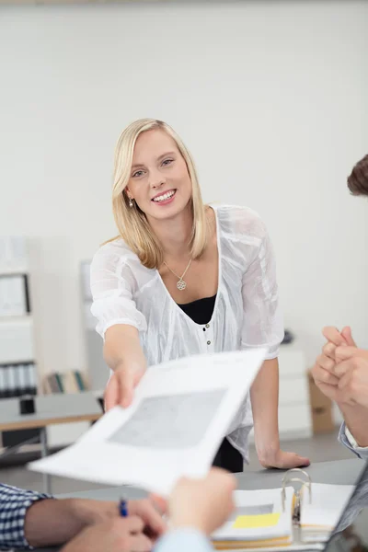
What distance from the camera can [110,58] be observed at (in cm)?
498

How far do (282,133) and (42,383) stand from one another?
2518 mm

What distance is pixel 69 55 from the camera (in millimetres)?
4938

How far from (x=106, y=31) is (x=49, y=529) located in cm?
440

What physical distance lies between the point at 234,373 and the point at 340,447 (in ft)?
12.1

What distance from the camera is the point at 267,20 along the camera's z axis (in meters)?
5.15

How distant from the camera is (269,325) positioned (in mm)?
1893

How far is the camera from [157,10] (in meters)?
5.04

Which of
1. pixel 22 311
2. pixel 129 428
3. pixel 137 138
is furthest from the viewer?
pixel 22 311

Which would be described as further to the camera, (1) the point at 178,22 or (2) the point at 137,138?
(1) the point at 178,22

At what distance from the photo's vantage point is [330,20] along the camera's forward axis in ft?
17.2

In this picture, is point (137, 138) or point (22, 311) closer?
point (137, 138)

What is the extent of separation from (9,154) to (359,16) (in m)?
2.83

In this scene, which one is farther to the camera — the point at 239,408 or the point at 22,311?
the point at 22,311

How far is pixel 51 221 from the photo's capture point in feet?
16.1

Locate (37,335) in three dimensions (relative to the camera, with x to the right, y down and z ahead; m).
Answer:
(-1.04, 0.42, 4.89)

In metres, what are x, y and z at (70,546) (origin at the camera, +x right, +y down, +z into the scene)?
(-0.17, 0.40, 1.02)

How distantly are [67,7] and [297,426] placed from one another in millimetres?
3358

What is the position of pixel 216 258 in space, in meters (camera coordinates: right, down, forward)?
(0.09, -0.05, 1.88)

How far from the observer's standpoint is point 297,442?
15.1ft

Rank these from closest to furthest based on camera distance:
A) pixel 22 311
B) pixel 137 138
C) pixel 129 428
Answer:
pixel 129 428 → pixel 137 138 → pixel 22 311

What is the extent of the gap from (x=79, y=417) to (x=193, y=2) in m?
3.33

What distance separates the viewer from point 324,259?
5.23 meters
